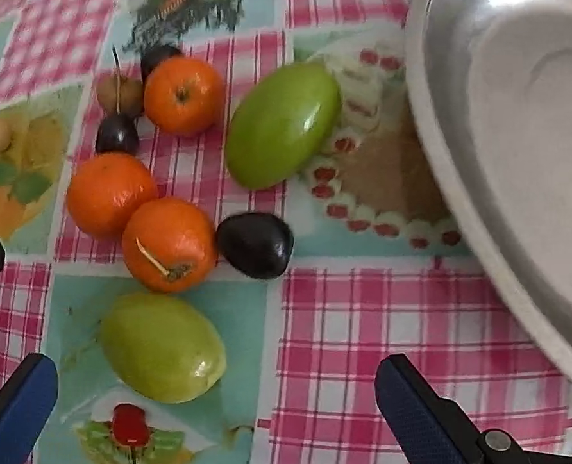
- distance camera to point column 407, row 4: 181 millimeters
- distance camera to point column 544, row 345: 99 millimeters
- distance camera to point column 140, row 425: 148 millimeters
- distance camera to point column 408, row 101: 167 millimeters
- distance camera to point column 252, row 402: 144 millimeters
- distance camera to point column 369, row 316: 146 millimeters
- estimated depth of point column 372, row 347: 142 millimeters
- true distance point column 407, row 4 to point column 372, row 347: 173 millimeters
